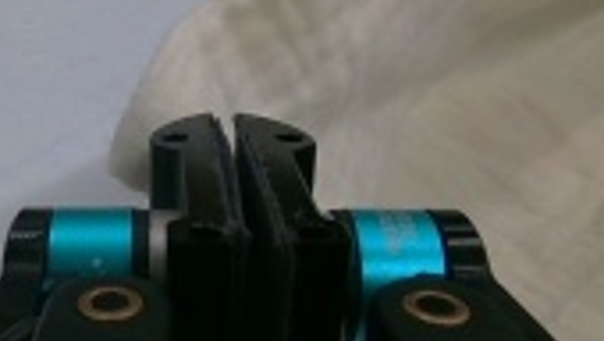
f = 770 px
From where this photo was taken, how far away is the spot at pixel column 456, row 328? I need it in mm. Approximately 71mm.
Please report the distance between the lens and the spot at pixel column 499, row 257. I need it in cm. Approximately 21.7cm.
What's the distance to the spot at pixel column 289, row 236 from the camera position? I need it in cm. Approximately 8.0cm.
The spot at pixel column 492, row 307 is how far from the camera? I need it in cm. Approximately 7.5cm.
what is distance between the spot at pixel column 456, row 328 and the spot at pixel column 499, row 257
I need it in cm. Approximately 15.1cm.
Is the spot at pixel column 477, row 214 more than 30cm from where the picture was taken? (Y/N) N.
